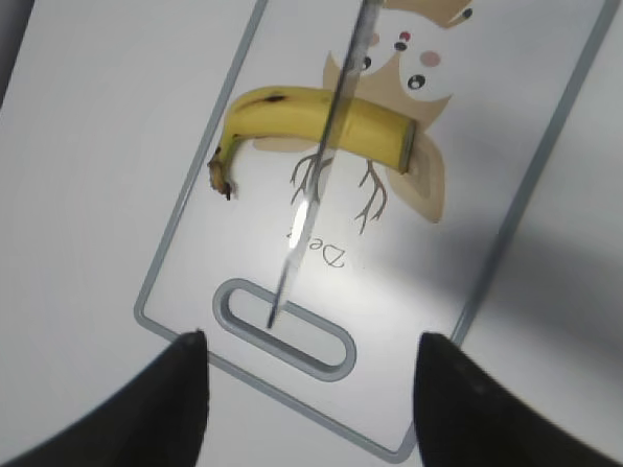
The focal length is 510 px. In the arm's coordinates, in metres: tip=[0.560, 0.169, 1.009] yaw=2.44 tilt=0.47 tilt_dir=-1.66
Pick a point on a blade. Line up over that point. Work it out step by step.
Blade: at (362, 37)
Going straight down, the gripper lands at: (400, 289)
Offset right in the picture ≈ -0.025 m
Offset up in the picture ≈ 0.170 m
Picture right, in the arm's axes = (cos(yaw), sin(yaw)) = (cos(2.44), sin(2.44)) = (-0.764, 0.645)
Picture up, in the arm's axes = (-sin(yaw), cos(yaw)) = (-0.645, -0.764)
Move = offset right * picture right + offset up * picture up = -0.025 * (-0.764, 0.645) + 0.170 * (-0.645, -0.764) = (-0.091, -0.146) m
Goal = tip + move = (0.560, 0.169) + (-0.091, -0.146) = (0.469, 0.023) m
Length of the move = sqrt((-0.091)^2 + (-0.146)^2) = 0.172 m
Lined up to begin with (within 0.02 m)? 0.172 >= 0.02, so no
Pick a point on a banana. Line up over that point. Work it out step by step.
Banana: at (377, 133)
Going straight down, the gripper lands at: (400, 289)
Offset right in the picture ≈ -0.010 m
Offset up in the picture ≈ 0.099 m
Picture right, in the arm's axes = (cos(yaw), sin(yaw)) = (cos(2.44), sin(2.44)) = (-0.764, 0.645)
Picture up, in the arm's axes = (-sin(yaw), cos(yaw)) = (-0.645, -0.764)
Move = offset right * picture right + offset up * picture up = -0.010 * (-0.764, 0.645) + 0.099 * (-0.645, -0.764) = (-0.056, -0.082) m
Goal = tip + move = (0.560, 0.169) + (-0.056, -0.082) = (0.504, 0.087) m
Length of the move = sqrt((-0.056)^2 + (-0.082)^2) = 0.099 m
Lined up to begin with (within 0.02 m)? 0.099 >= 0.02, so no
